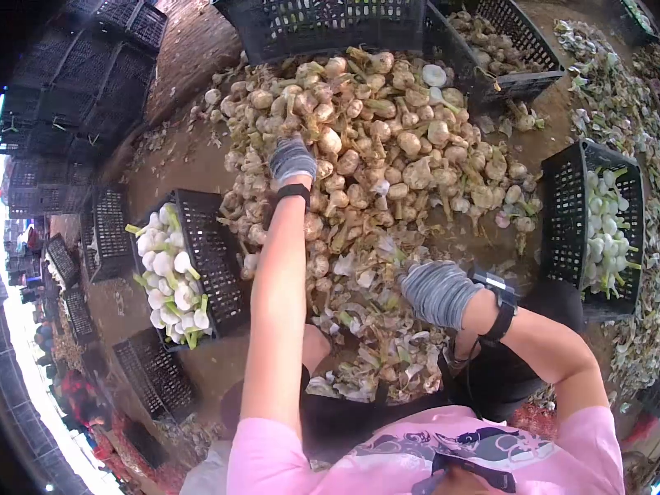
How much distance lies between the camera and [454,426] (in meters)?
0.239

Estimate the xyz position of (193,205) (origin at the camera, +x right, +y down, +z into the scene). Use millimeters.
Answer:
(-436, -134, 712)

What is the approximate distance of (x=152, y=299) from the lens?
1.866 ft

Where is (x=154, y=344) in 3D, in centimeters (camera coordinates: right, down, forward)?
(-68.2, 35.9, 74.4)

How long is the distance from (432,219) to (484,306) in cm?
45.2

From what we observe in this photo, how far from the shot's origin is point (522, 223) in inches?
20.90

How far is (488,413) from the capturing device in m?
0.535

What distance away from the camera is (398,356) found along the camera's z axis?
0.657 meters

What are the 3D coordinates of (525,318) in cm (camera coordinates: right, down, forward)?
(22.7, 8.3, 22.2)

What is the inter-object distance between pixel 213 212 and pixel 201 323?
0.389m

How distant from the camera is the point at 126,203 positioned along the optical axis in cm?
100.3

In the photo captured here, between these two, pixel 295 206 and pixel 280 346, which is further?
pixel 295 206

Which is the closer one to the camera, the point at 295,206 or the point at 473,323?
the point at 473,323

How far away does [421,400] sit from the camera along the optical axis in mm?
614

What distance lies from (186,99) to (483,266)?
1.434 metres

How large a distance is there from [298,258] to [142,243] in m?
0.573

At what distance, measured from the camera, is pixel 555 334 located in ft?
0.667

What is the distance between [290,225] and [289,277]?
82mm

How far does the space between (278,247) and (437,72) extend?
0.558 m

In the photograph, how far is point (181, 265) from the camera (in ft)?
1.915
